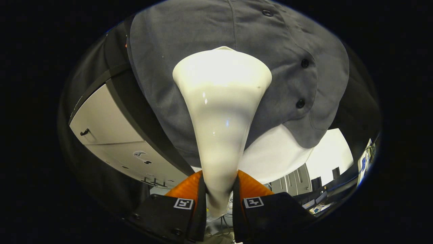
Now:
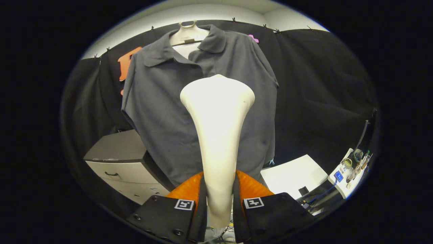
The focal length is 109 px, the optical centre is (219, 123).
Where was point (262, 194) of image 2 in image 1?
on the gripper
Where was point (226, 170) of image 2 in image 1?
moved
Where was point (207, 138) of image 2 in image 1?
moved
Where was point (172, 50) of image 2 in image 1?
out of view
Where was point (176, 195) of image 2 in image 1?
on the gripper
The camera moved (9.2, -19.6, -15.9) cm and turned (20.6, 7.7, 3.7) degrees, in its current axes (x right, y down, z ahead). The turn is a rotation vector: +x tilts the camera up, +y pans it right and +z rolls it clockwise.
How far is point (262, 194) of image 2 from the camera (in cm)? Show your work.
Same point in image 1: it moves with the camera, so can't triangulate
Estimated depth ~ 7.2 cm
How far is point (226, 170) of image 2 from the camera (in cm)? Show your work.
Same point in image 1: it moved, so can't triangulate
Estimated depth ~ 10.5 cm
